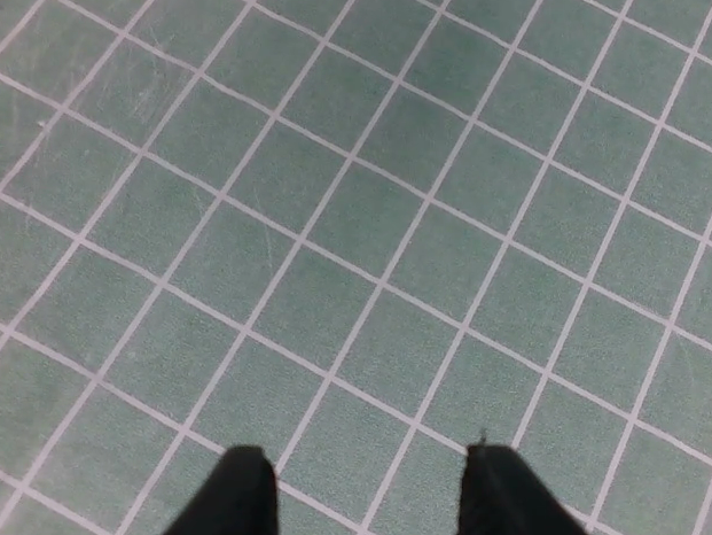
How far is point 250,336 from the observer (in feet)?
1.36

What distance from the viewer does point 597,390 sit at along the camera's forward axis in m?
0.43

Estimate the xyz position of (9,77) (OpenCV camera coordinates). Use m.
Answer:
(-0.149, -0.082, 0.444)

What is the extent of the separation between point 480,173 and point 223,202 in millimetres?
117

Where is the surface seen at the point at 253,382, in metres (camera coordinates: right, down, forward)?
(-0.040, 0.045, 0.406)

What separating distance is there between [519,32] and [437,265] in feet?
0.45

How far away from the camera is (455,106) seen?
1.574 ft

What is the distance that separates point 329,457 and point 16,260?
14.6 cm

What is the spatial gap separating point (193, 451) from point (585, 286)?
0.600ft

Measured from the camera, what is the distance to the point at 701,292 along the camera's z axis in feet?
1.51

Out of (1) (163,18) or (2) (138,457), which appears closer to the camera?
(2) (138,457)

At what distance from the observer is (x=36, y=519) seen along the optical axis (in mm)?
369

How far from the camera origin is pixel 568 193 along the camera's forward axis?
0.47m

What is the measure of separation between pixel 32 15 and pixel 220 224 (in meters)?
0.13

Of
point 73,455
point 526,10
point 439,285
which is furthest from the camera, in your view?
point 526,10

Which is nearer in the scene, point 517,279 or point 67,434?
point 67,434

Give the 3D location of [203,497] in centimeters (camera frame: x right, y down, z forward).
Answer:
(-1.5, 2.2, 9.8)

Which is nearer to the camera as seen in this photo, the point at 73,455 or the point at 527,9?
the point at 73,455

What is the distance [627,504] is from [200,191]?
8.52 inches

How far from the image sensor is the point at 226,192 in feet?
1.44

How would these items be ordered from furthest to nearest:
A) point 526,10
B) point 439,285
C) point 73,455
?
point 526,10 → point 439,285 → point 73,455

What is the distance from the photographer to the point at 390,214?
44.9 centimetres

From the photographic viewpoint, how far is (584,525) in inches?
15.96
